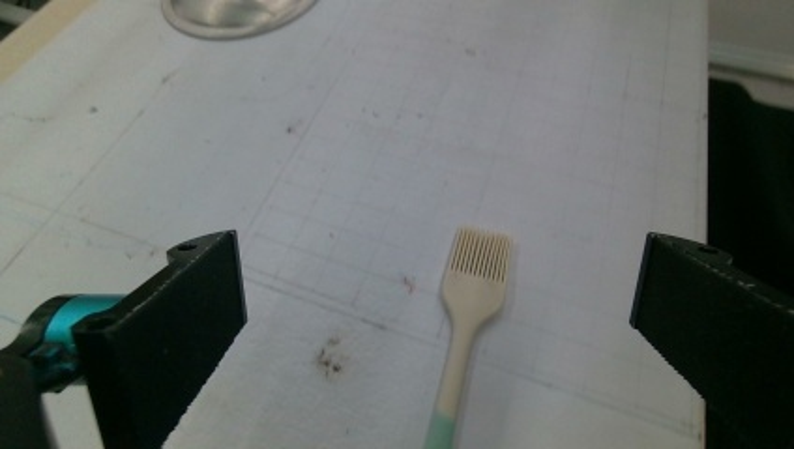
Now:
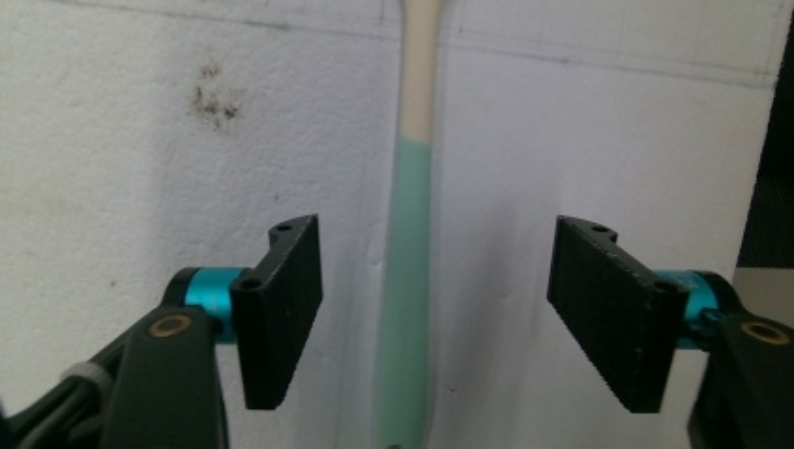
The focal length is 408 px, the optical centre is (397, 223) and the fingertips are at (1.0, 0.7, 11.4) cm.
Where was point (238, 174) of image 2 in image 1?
[328, 409]
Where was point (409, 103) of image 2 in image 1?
[445, 389]
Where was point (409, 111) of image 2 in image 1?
[444, 395]
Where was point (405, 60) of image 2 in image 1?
[447, 362]
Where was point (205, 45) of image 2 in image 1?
[335, 326]
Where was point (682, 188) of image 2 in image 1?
out of view
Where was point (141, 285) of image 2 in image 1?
out of view
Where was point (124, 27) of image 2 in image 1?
[297, 307]
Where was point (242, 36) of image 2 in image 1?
[357, 326]
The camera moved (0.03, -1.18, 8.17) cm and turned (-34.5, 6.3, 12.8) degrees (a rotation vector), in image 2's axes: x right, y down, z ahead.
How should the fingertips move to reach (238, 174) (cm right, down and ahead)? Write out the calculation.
In image 1: (328, 409)
Lens distortion: small
Without the rotation = (328, 409) rotated by (34.5, -6.3, -12.8) degrees = (302, 169)
Disparity in x = 302 - 238 = 64 px
Pixels from centre = 302 - 397 = -95 px
Depth = (focal length * move right - pixels from centre * move ahead) / disparity = (408 * 0.03 - (-95) * 8.17) / 64 = (12.24 - (-776.15)) / 64 = 788.39 / 64 = 12.3 cm
Right of the camera = (x - centre x) * depth / focal length = (238 - 397) * 12.3 / 408 = -4.8 cm
Down from the camera = (y - centre y) * depth / focal length = (174 - 223) * 12.3 / 408 = -1.5 cm
Offset = (right, down, depth) - fingertips = (-4.8, -1.5, 12.3) - (1.0, 0.7, 11.4) = (-5.8, -2.2, 0.9) cm
Would the fingertips close on that exact spot? no
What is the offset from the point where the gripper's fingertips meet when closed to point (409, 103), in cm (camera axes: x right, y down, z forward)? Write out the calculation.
In image 1: (445, 389)
Lens distortion: small, but there's too little parallax to triangulate reliably
Depth ≈ 12.1 cm
Right of the camera = (x - centre x) * depth / focal length = (409 - 397) * 12.1 / 408 = 0.4 cm
Down from the camera = (y - centre y) * depth / focal length = (103 - 223) * 12.1 / 408 = -3.6 cm
Offset = (right, down, depth) - fingertips = (0.4, -3.6, 12.1) - (1.0, 0.7, 11.4) = (-0.6, -4.3, 0.7) cm
Would the fingertips close on that exact spot? no
